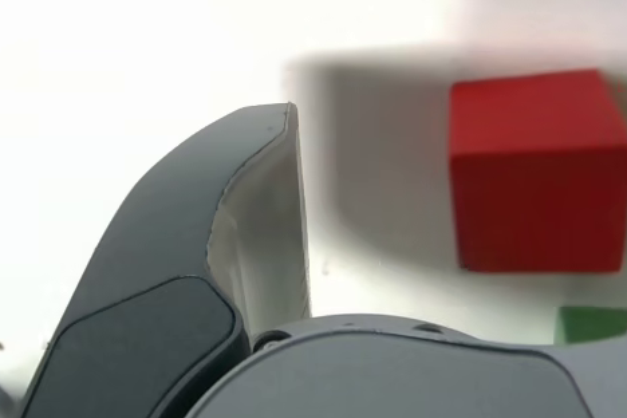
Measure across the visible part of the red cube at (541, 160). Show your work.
Real size ≈ 5.4 cm
Endpoints: (541, 75), (541, 271)
Apparent size = 271 - 75 = 196 px
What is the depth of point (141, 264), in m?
0.078
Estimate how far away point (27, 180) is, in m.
0.233
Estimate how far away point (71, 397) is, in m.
0.061
